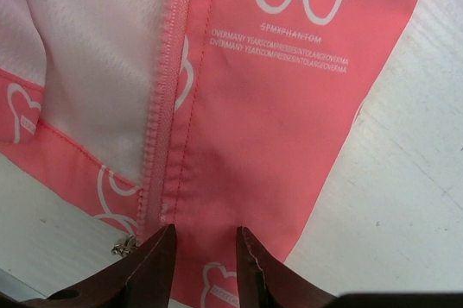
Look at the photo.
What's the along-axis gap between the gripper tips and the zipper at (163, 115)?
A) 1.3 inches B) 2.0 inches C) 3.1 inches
A) 1.3 inches

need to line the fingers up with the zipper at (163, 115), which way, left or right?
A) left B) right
A) left

